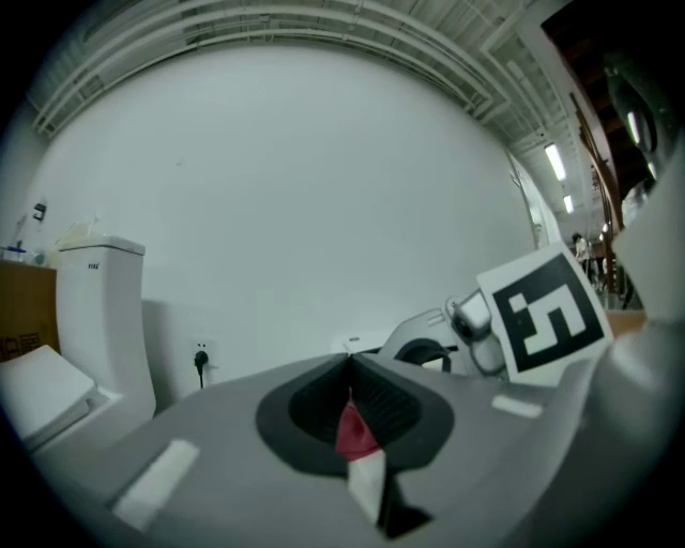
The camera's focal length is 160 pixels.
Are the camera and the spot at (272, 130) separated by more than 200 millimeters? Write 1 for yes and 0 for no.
1

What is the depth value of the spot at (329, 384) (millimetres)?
79 millimeters.

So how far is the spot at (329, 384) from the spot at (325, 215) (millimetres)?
471 millimeters.

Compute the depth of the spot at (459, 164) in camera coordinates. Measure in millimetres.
769 millimeters.

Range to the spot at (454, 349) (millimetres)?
112 millimeters.

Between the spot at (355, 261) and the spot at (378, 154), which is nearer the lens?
The spot at (355, 261).

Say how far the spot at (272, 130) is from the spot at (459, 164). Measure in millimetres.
1041 millimeters.

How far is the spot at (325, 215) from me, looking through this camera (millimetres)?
480 millimeters.

